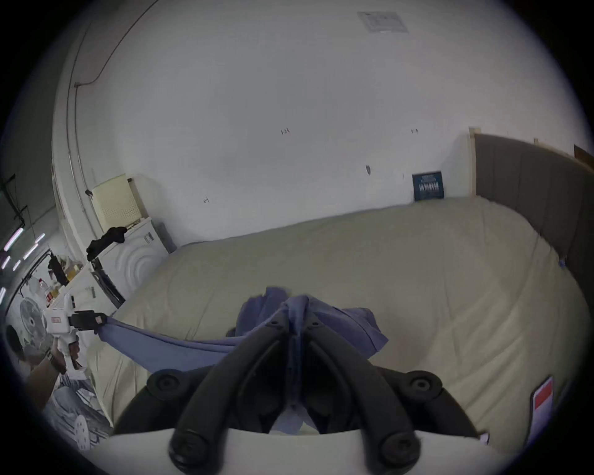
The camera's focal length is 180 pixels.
nearer to lens (the spot at (446,293) / the spot at (361,198)) ... the spot at (446,293)
nearer to lens (the spot at (193,235) / the spot at (270,151)) ... the spot at (270,151)
depth to the spot at (237,150) ... 82.9 centimeters
the spot at (270,151) distance from the spot at (346,169) ... 37.9 centimeters
the spot at (223,111) distance to camera ... 72.5 centimeters
